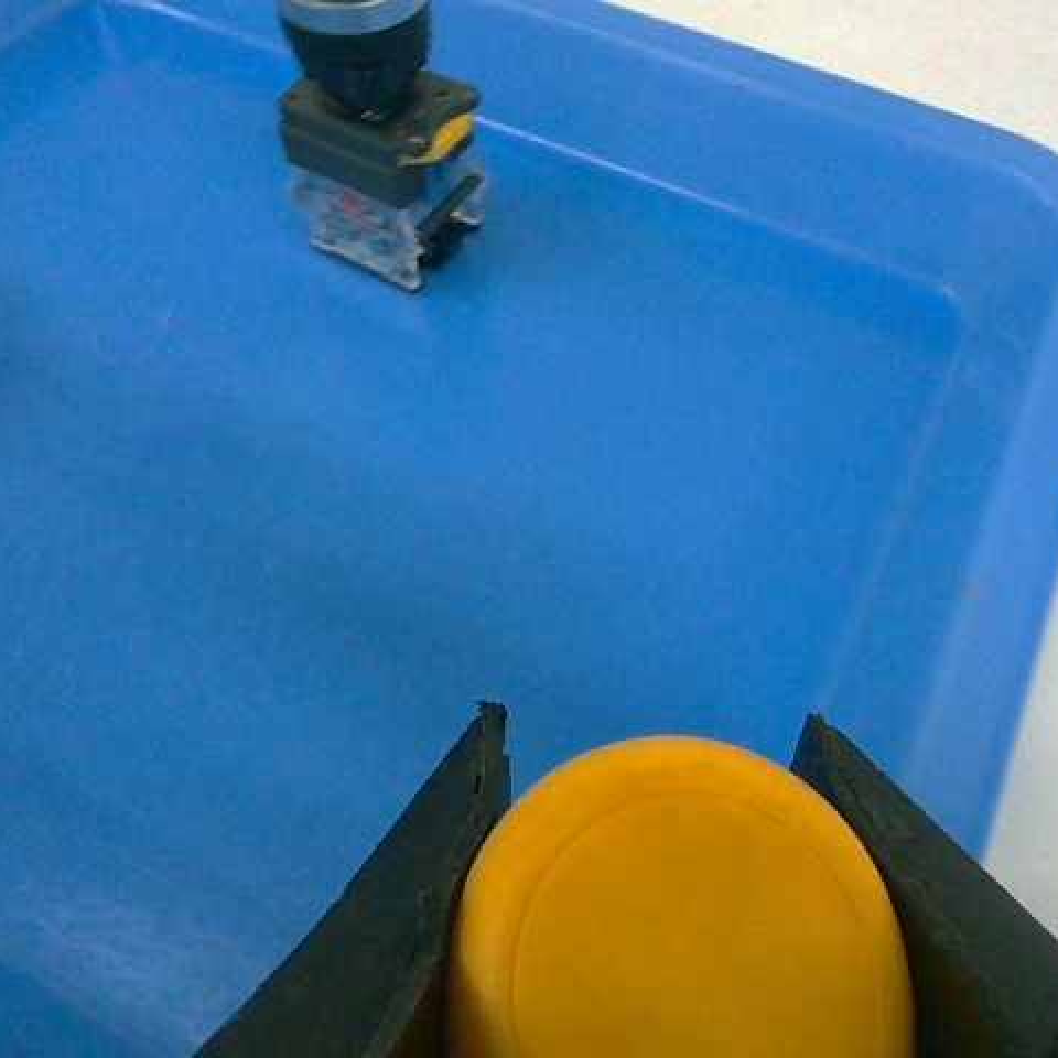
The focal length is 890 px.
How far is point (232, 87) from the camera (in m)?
0.252
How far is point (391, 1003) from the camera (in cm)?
6.2
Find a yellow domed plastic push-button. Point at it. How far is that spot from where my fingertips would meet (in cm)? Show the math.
Where the fingertips would meet: at (652, 753), depth ≈ 10.1 cm
Yellow domed plastic push-button: at (671, 902), depth ≈ 7.2 cm
Forward = object depth − fingertip depth = 7.2 − 10.1 = -2.9 cm
Right of the fingertips ≈ -0.1 cm
Down from the fingertips ≈ 0.5 cm
Distance = √(forward² + right² + down²) = √((-2.9)² + (-0.1)² + 0.5²) = 2.9 cm
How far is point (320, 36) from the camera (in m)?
0.163
